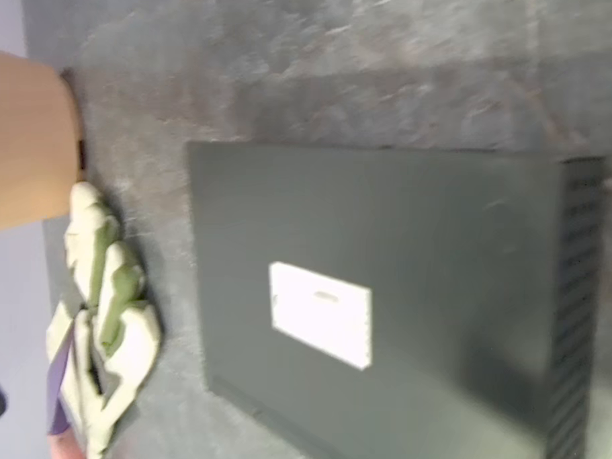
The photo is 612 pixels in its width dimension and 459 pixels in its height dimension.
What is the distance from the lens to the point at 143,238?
32.8cm

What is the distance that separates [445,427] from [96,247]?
297 mm

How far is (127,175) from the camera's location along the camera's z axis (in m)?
0.34

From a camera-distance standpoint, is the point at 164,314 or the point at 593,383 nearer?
the point at 593,383

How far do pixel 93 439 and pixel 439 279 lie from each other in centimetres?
43.0

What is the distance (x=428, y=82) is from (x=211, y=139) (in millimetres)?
135

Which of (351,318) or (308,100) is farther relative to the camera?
(308,100)

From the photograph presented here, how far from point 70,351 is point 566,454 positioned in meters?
0.42

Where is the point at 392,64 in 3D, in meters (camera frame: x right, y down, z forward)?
(0.028, -0.049, 0.143)

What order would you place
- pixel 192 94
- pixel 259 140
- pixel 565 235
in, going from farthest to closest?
pixel 192 94
pixel 259 140
pixel 565 235

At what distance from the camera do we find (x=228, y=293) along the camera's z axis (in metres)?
0.19

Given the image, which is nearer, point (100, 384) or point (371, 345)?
point (371, 345)

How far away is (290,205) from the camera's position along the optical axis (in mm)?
151

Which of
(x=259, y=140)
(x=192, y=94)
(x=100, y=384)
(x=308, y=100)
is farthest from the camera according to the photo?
(x=100, y=384)

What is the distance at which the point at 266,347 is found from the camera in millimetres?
174

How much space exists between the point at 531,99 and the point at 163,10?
0.707ft

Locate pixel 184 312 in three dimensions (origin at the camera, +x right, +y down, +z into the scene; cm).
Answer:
(-6.5, 4.5, 29.4)

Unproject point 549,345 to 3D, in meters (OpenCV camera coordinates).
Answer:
(0.049, 0.022, 0.083)

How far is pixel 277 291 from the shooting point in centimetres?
16.3

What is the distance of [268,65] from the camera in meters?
0.20

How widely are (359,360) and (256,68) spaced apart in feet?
0.41

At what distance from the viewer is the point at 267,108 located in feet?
0.66

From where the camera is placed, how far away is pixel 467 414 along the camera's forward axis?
102mm
